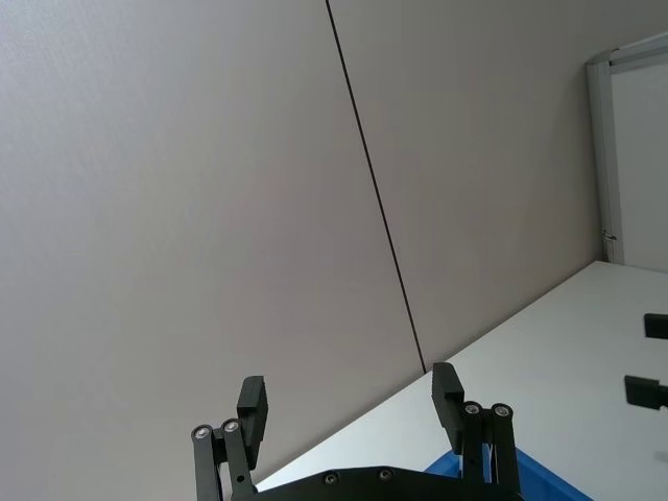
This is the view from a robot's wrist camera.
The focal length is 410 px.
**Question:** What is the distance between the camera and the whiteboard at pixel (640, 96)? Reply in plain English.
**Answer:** Maybe 24.7 inches.

